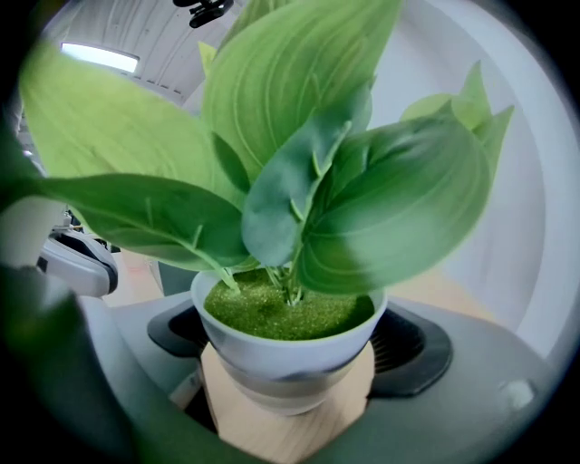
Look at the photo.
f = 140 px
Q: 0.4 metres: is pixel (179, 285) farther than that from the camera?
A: no
